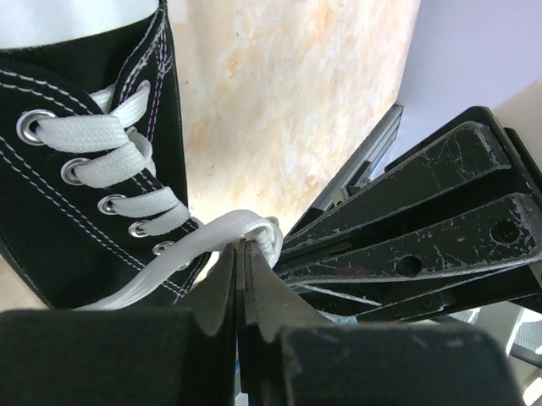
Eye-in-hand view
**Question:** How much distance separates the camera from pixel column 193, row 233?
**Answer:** Approx. 14.0 centimeters.

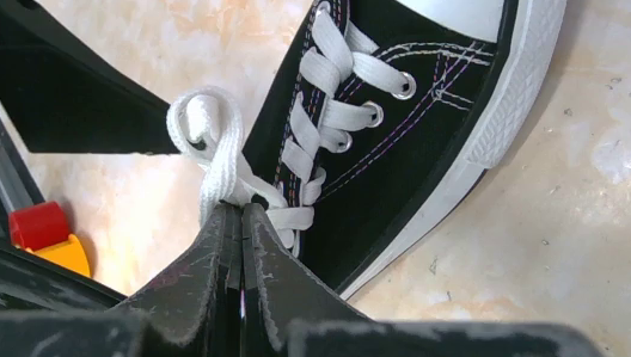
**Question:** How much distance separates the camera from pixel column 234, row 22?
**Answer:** Approx. 27.0 centimeters.

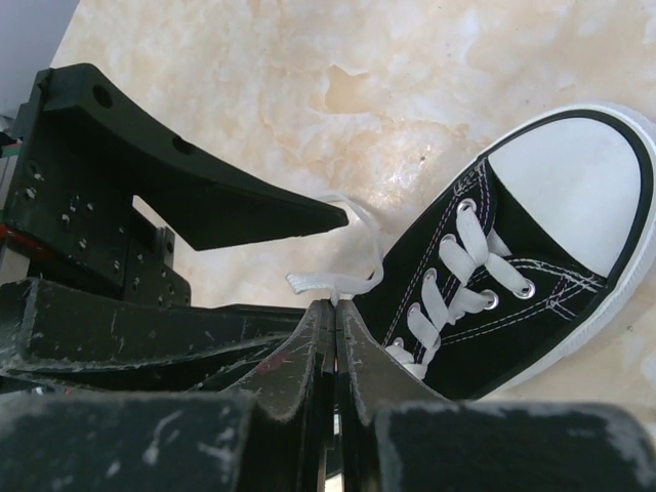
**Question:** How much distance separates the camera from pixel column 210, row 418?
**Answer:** Approx. 3.3 centimeters.

